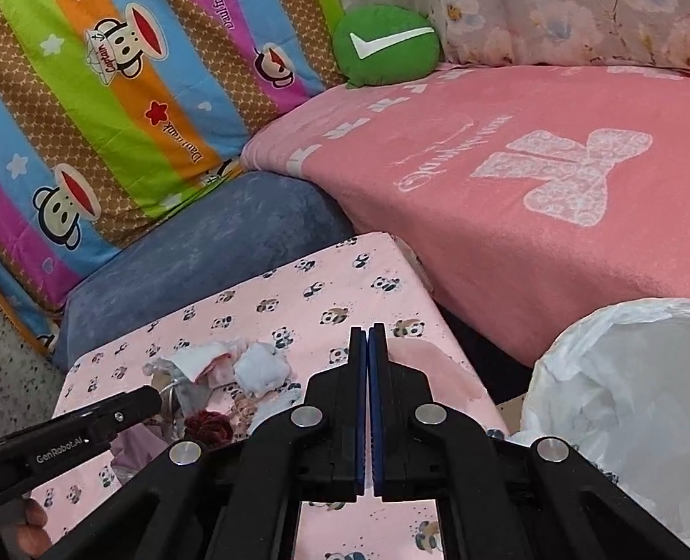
* **pixel (639, 380) depth value:** 32.6 cm.
* **extra depth of pixel (105, 136) over pixel (402, 306):** 36.0 cm.
* **sensor-to-pixel (646, 446) distance:** 32.7 cm.
* **range pixel (59, 85) to pixel (125, 403):** 92.8 cm.
* **pixel (125, 403) range from camera:** 18.0 cm.
